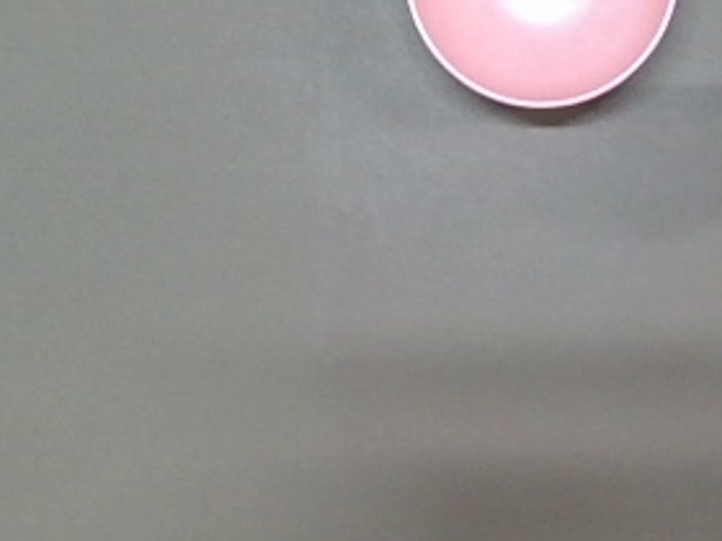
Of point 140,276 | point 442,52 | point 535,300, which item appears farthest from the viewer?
point 140,276

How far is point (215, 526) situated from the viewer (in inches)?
23.36

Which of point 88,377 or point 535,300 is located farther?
point 88,377

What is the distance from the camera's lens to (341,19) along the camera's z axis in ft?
1.827

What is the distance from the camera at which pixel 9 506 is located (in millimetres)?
613

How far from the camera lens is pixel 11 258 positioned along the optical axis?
1.970 feet

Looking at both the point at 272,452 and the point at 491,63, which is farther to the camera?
the point at 272,452

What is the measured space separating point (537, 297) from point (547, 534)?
0.137 metres

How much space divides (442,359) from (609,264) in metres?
0.108

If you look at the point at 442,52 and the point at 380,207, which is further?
the point at 380,207

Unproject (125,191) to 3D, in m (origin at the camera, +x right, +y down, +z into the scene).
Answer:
(-0.128, -0.044, 0.586)

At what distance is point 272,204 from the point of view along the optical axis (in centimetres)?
57.2

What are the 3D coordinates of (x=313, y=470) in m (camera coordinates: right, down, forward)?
(-0.025, 0.114, 0.580)

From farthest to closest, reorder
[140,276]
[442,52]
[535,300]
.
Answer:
[140,276] → [535,300] → [442,52]

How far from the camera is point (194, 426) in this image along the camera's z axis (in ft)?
1.936

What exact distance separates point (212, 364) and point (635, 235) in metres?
0.249

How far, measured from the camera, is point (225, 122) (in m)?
0.573

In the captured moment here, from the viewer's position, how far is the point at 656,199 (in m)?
0.534

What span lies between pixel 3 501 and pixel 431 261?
0.285m

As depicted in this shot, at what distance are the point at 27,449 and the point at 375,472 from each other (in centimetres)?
20.1

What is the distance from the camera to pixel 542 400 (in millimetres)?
554

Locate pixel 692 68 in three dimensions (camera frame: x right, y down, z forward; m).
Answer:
(0.180, -0.111, 0.525)

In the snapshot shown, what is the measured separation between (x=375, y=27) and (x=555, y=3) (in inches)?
3.92
